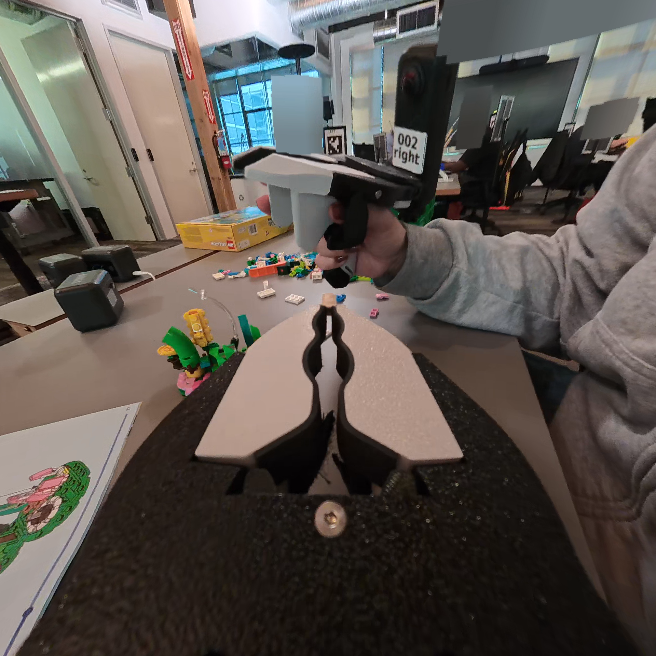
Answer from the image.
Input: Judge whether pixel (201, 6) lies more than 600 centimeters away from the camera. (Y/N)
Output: N
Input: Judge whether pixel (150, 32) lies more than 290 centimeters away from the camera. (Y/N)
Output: Y
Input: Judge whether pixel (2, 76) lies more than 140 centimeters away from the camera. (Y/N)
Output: Y
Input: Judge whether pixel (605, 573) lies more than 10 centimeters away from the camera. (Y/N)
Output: Y
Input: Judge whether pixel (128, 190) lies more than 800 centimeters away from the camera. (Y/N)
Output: N
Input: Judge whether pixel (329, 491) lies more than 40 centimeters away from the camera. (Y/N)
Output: N
